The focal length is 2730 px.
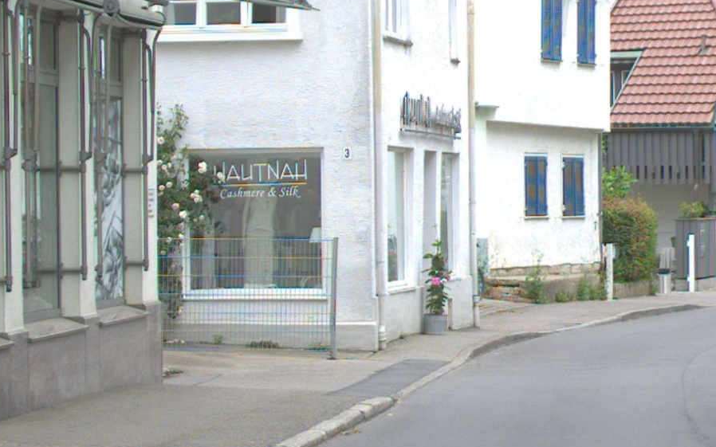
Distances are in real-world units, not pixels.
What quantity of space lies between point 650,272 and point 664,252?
1116mm

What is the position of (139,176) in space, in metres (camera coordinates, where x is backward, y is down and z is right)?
(-24.14, -0.41, -1.92)

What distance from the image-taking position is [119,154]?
22.4 meters

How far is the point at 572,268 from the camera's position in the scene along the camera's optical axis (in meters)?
49.4

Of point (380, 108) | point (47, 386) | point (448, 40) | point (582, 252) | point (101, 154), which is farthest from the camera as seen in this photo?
point (582, 252)

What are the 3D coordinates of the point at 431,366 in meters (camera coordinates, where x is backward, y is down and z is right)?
(-29.36, 1.53, 0.79)

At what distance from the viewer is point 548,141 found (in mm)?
48495

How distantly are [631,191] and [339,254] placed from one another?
19.7 meters

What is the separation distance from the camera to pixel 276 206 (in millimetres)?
32114

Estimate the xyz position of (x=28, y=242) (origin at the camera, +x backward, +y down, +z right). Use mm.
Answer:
(-19517, 134, -2336)

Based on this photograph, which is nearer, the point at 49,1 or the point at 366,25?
the point at 49,1

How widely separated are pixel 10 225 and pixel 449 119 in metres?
15.1

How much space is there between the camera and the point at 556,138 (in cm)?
4890

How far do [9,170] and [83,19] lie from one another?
268 centimetres

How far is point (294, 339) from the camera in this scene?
3105 centimetres

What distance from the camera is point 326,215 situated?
36171 millimetres

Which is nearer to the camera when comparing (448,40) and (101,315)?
(101,315)

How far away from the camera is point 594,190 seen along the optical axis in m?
50.2

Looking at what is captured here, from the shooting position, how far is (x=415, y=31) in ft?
109

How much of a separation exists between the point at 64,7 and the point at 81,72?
1.52 metres

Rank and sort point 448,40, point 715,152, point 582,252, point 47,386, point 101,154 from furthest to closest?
point 715,152, point 582,252, point 448,40, point 101,154, point 47,386

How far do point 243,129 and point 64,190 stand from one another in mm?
9508
